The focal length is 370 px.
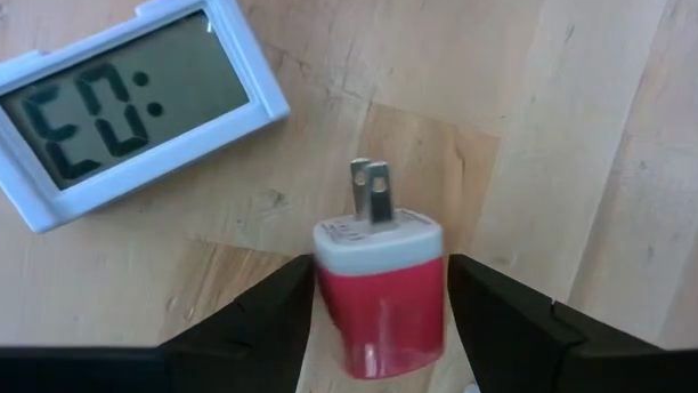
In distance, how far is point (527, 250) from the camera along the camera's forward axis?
4.71 inches

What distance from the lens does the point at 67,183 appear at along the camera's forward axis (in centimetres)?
7.9

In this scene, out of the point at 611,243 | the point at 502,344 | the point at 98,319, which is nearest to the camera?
the point at 502,344

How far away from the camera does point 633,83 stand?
0.117m

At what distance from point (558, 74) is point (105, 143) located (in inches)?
4.85

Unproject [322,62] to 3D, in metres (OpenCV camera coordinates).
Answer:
(-0.007, -0.035, 0.098)

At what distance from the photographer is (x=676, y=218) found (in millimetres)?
130

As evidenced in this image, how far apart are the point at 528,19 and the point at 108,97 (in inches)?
4.38

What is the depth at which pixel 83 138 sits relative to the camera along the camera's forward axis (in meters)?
0.079

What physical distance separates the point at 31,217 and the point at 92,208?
0.43 inches

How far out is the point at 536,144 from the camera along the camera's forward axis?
0.374 feet

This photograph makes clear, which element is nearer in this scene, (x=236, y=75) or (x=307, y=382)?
(x=236, y=75)

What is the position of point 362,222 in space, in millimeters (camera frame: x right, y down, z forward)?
(3, 7, 95)

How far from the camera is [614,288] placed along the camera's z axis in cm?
13.0

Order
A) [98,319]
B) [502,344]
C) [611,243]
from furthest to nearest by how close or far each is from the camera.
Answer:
[611,243], [98,319], [502,344]

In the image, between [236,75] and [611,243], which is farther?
[611,243]

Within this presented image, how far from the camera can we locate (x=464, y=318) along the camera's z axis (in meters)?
0.093

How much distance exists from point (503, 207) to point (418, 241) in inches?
1.85

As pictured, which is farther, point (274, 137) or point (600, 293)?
point (600, 293)

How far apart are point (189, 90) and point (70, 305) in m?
0.065

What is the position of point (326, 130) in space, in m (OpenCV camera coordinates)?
(-0.006, -0.018, 0.101)

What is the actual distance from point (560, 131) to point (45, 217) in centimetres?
13.7

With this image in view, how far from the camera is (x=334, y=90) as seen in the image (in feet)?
0.326
